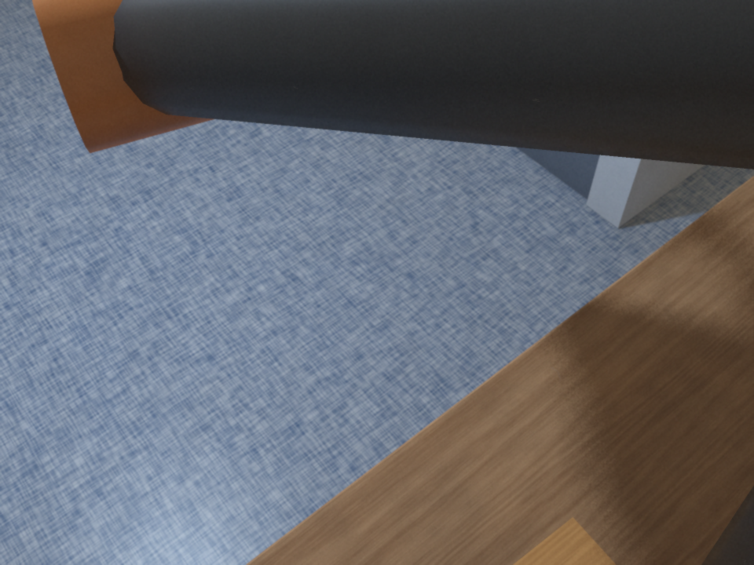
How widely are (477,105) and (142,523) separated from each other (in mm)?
1268

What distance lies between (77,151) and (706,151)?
1.879 metres

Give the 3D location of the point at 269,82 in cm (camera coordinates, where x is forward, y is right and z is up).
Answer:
(26.1, -3.5, 6.5)

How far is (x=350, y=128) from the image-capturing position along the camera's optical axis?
260mm

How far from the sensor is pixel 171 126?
0.386m

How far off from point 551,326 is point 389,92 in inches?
53.92

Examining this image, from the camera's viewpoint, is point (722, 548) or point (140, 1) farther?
point (140, 1)

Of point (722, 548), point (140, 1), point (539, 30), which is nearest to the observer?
point (539, 30)

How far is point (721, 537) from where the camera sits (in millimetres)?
272

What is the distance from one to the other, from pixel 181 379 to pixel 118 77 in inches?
46.80

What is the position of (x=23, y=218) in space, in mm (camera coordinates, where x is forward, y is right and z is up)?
(1732, -761, 138)

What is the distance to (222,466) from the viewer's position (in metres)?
1.374

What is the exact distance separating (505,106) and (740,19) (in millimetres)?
62

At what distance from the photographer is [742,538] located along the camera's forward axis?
0.239 m

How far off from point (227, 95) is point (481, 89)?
0.425 ft

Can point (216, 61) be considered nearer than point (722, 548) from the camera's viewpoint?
No

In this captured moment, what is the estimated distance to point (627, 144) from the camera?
0.578ft

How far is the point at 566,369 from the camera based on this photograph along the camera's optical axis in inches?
22.02

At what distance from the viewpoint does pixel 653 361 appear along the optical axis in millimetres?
562

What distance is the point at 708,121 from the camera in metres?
0.153

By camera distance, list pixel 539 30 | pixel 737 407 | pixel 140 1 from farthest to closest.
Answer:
pixel 737 407 > pixel 140 1 > pixel 539 30

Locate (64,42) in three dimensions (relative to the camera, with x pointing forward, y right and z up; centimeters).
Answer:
(34.0, -13.2, 10.1)
